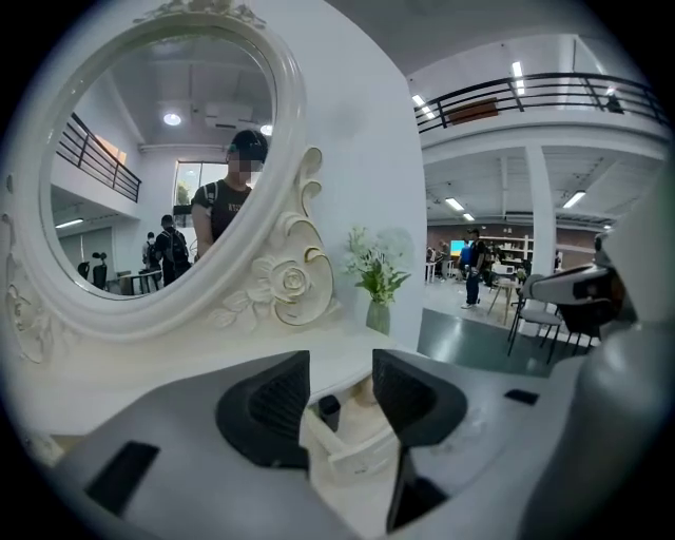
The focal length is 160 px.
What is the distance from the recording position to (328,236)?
1.016ft

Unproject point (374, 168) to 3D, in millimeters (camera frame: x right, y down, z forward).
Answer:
(101, -289, 395)

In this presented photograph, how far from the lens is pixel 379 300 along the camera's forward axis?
0.308 meters

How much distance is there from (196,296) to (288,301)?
0.127 meters

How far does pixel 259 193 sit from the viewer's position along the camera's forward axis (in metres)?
0.193

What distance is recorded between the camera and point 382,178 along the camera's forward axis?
42.1 centimetres

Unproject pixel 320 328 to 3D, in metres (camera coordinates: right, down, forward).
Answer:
(-0.035, 0.108, 0.285)

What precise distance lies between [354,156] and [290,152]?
0.201 meters

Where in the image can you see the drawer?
[353, 460]

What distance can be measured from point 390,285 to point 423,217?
54.0cm

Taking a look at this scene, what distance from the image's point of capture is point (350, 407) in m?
0.188

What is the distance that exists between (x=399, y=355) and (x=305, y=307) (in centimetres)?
20.8

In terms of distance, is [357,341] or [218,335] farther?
[357,341]

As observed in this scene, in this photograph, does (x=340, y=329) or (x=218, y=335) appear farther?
(x=340, y=329)

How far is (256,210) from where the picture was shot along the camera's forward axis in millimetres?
194

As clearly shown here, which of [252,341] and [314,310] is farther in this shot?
[314,310]

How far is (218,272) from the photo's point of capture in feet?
0.573

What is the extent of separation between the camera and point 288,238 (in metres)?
0.237
